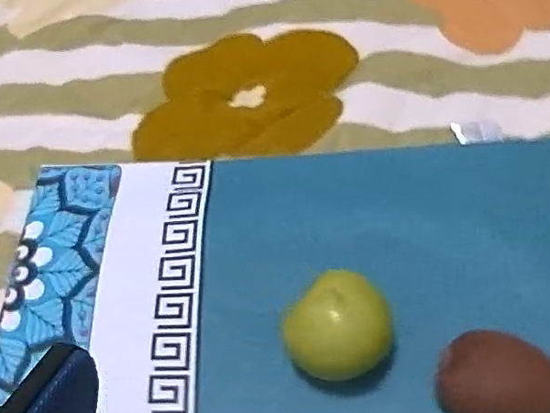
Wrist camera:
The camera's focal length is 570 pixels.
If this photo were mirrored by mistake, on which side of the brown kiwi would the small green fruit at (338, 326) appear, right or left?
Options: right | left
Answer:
right
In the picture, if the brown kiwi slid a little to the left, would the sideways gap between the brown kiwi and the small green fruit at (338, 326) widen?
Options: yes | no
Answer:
no
